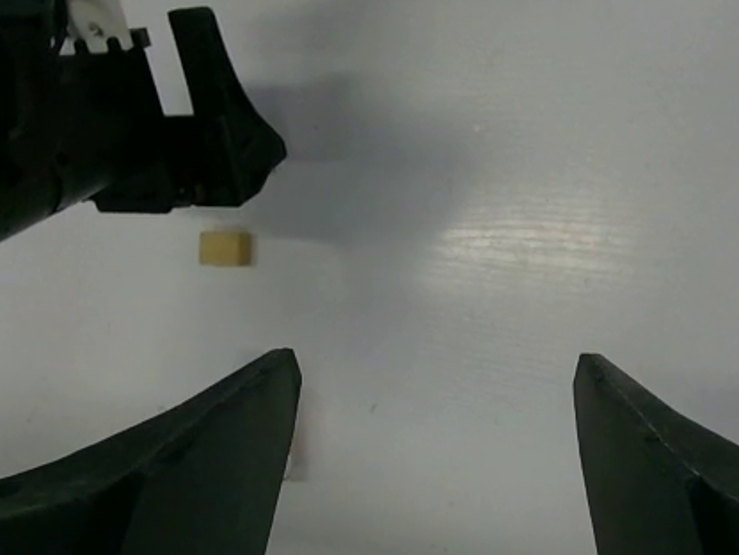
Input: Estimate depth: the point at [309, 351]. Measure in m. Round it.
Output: ~0.45 m
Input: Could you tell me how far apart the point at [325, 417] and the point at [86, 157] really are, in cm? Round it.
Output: ~21 cm
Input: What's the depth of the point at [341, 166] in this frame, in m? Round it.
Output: ~0.44 m
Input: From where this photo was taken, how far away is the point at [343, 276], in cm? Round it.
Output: ~44 cm
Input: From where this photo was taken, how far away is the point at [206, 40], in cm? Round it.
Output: ~35 cm
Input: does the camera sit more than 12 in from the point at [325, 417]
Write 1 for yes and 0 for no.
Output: 1
